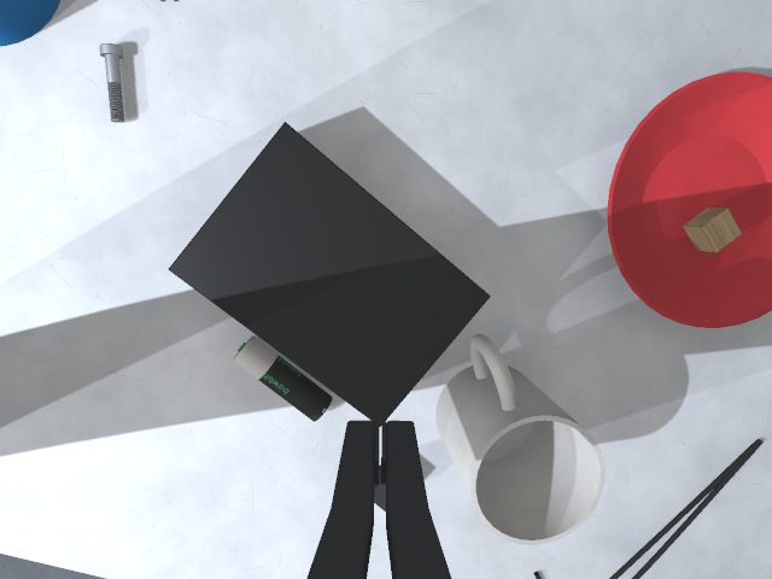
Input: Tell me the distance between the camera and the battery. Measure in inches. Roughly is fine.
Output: 13 inches
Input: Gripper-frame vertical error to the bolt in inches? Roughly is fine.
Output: up: 3 inches
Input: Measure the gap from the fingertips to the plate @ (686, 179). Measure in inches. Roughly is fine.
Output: 13 inches
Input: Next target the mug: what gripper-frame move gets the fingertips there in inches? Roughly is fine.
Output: right: 4 inches, then down: 7 inches, then forward: 6 inches
